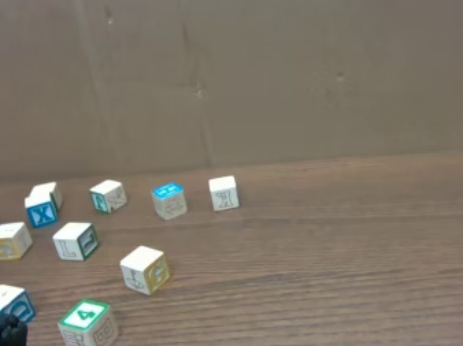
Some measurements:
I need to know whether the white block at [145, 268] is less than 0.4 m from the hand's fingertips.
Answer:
yep
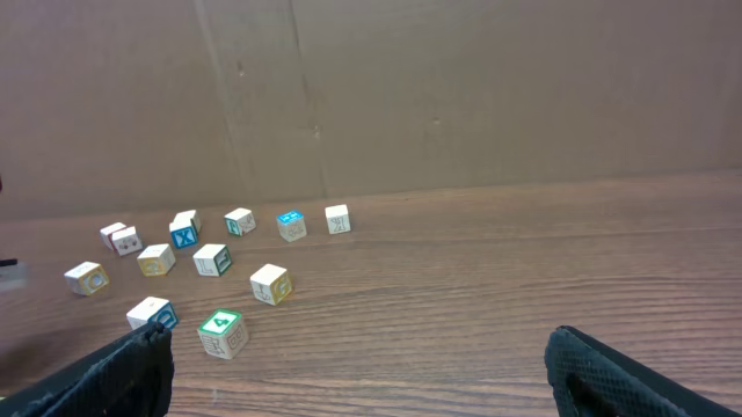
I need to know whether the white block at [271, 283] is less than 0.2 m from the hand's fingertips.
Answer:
nope
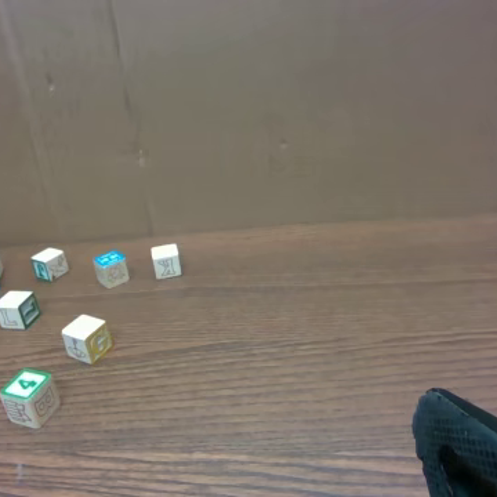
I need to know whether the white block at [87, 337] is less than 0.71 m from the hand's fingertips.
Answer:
yep
